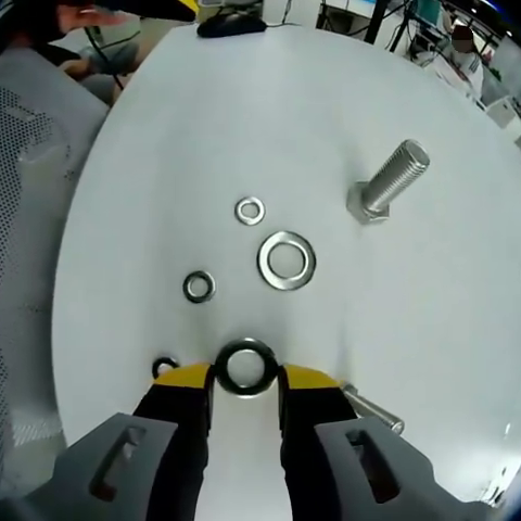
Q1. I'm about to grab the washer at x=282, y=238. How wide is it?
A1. Around 1.4 in across.

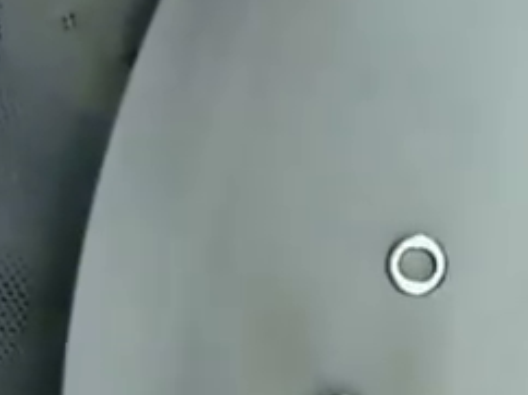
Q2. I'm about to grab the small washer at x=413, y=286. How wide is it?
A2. Around 0.7 in across.

